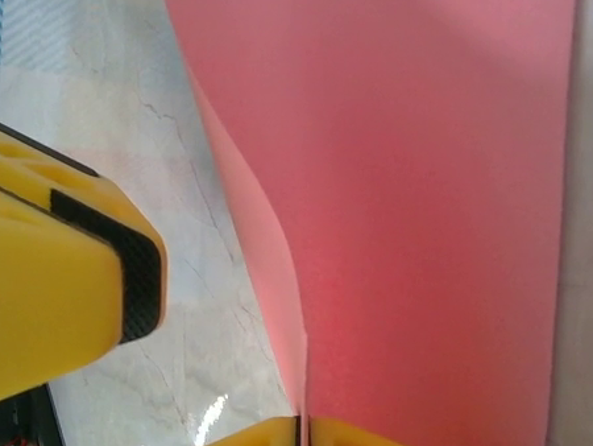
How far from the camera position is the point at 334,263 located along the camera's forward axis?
109 millimetres

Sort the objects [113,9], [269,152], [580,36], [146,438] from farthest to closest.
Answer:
[113,9], [146,438], [269,152], [580,36]

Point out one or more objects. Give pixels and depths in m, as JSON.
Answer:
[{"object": "paper", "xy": [434, 194], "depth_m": 0.089}]

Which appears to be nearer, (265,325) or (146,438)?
(265,325)

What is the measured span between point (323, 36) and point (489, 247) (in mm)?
59

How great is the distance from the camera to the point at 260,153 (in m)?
0.13

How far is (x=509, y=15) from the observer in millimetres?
79

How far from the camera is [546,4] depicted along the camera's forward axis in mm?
75

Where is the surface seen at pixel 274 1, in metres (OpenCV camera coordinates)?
(-0.005, -0.053, 0.127)

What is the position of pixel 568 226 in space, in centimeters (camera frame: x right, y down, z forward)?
(3.9, 0.0, 7.3)

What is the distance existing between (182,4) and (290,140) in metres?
0.08

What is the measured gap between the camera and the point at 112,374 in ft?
0.78

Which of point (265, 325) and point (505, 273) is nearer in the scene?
point (505, 273)

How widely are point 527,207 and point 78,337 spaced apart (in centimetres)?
6.6

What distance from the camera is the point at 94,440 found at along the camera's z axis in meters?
0.26

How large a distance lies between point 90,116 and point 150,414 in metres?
0.14

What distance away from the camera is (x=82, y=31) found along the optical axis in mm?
262

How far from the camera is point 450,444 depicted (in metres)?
0.09
